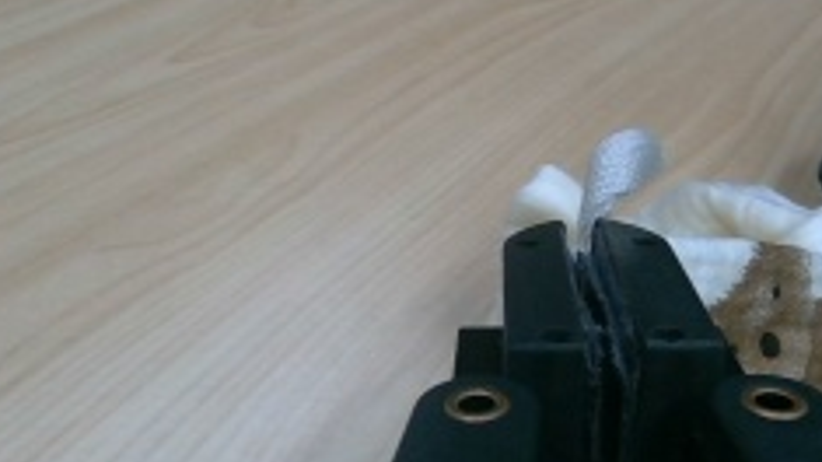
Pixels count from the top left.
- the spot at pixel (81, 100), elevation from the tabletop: 0.0 centimeters
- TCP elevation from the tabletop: 10.4 centimeters
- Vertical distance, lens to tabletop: 19.0 centimeters
